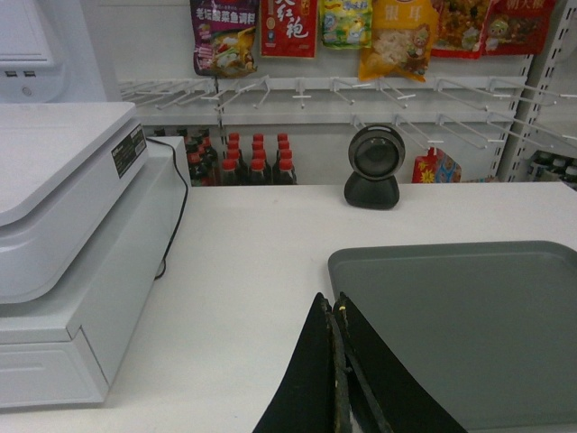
Determine whether the spot at x=345, y=81 is positioned farther from the camera than the white boxy till machine at pixel x=63, y=253.
yes

How far is it from the white boxy till machine at pixel x=63, y=253 over to the spot at x=143, y=179 in inches?
The Euclidean distance from the white boxy till machine at pixel x=63, y=253 to the spot at x=143, y=179 measures 7.9in.

Depth ordering question: the spot at x=169, y=79 in front of the spot at x=143, y=179 relative to the camera?
no

What is the depth value of the spot at x=393, y=248 in inches?
Along the camera's viewing axis, the spot at x=393, y=248 is 19.7in out.

The spot at x=50, y=39 is how far from the camera in inches?
From where the picture was taken, the spot at x=50, y=39 is about 17.9in away.

what is distance of the spot at x=382, y=285 to the camera
[inches]
In this image, the depth of the spot at x=382, y=285 is roughly 17.9in.

How far off is the spot at x=339, y=255 from whoever took this picture in inches?
The range from the camera to the spot at x=339, y=255 is 19.4in.

Length of the straight line joining the spot at x=50, y=39 and the spot at x=345, y=81 in inches?
The spot at x=50, y=39 and the spot at x=345, y=81 sit about 28.6in from each other.

